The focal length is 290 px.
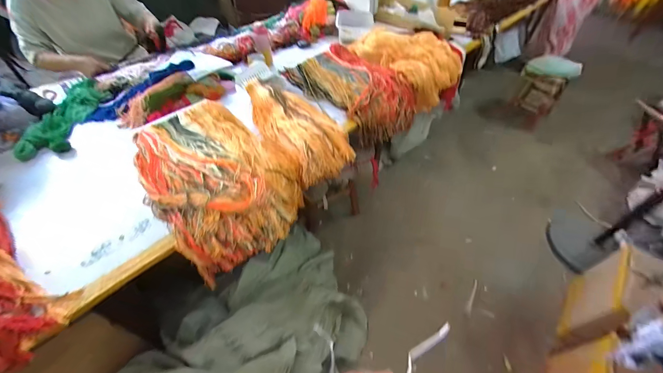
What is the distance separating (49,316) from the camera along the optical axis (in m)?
0.63

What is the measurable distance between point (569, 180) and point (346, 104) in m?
1.82

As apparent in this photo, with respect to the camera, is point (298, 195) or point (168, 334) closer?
point (298, 195)

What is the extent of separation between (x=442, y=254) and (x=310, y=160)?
92.4 cm

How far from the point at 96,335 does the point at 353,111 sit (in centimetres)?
114.8

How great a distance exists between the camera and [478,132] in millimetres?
2393

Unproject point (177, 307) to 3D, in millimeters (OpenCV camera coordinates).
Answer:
(-606, 478, 1125)

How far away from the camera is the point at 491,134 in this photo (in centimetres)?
236.5

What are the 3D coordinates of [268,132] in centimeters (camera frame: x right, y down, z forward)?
(-23.6, -20.1, 106.6)

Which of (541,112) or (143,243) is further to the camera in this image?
(541,112)

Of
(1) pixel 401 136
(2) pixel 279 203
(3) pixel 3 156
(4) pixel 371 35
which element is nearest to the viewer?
(2) pixel 279 203

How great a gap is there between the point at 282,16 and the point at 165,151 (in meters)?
1.41

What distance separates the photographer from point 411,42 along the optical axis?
140.6cm

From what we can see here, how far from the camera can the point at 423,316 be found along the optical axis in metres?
1.34

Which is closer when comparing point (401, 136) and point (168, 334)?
point (168, 334)

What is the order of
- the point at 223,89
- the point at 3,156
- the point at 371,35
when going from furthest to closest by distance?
1. the point at 371,35
2. the point at 223,89
3. the point at 3,156

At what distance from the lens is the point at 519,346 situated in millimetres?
1208

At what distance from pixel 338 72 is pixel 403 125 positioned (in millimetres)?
374

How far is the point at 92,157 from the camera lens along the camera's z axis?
1.09 meters

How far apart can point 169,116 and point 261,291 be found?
712 millimetres

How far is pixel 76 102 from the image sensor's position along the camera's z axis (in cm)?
114.1

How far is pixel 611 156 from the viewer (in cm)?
206.0

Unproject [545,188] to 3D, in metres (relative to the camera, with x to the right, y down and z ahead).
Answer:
(1.479, 0.014, 1.972)
